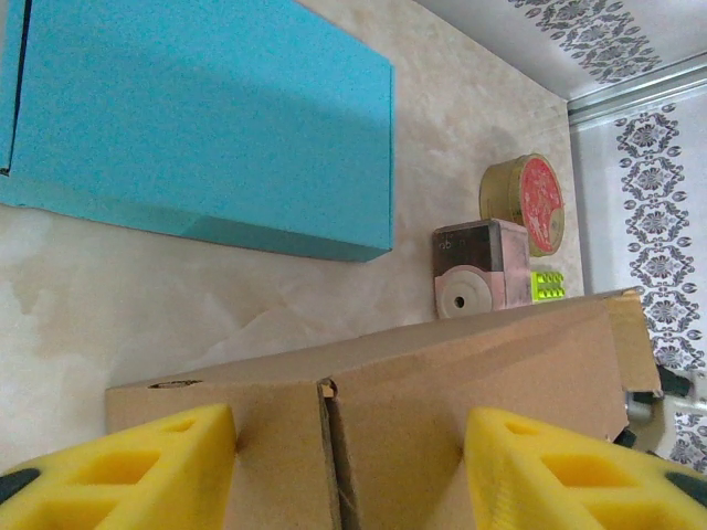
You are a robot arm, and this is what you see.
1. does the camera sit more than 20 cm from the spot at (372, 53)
yep
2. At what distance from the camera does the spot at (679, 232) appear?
It's roughly 55.7 cm from the lens.
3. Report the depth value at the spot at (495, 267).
Approximately 31.0 cm.
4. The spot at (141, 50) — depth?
Roughly 17.9 cm.
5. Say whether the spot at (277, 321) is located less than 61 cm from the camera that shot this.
yep
